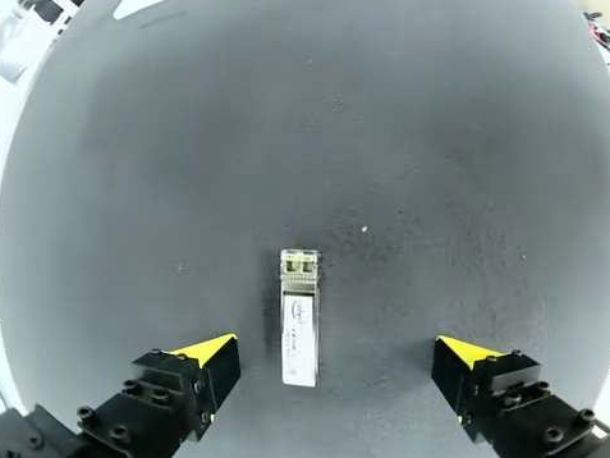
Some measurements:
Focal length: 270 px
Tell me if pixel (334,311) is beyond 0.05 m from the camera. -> yes
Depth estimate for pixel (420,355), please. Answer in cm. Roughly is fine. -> around 9 cm
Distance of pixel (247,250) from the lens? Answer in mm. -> around 105 mm
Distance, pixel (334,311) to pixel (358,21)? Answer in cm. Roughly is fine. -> around 14 cm
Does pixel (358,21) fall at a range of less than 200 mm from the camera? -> yes
